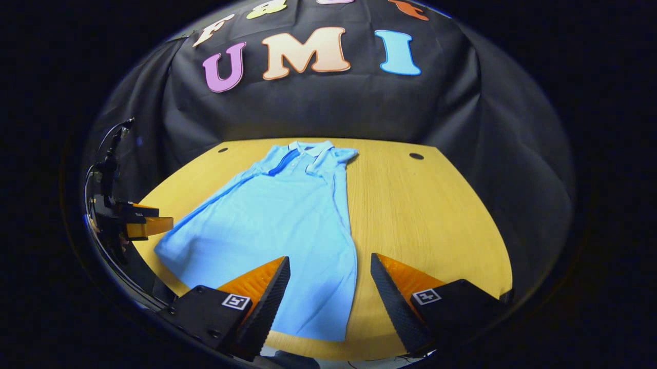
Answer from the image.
Between the surface at 246,294 and the surface at 359,267, the one lying at greater depth is the surface at 359,267.
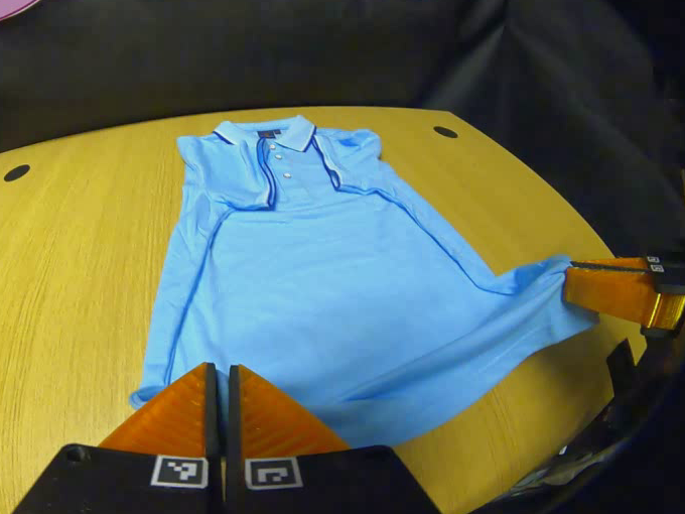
Between the surface at 192,123 and the surface at 247,455, the one lying at greater depth is the surface at 192,123.
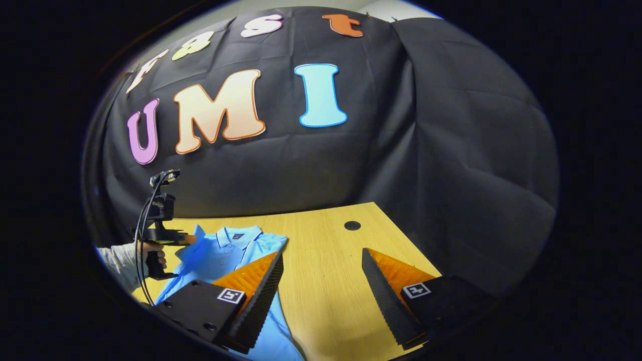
Between the surface at 257,265 and the surface at 351,157, the one lying at greater depth is the surface at 351,157.
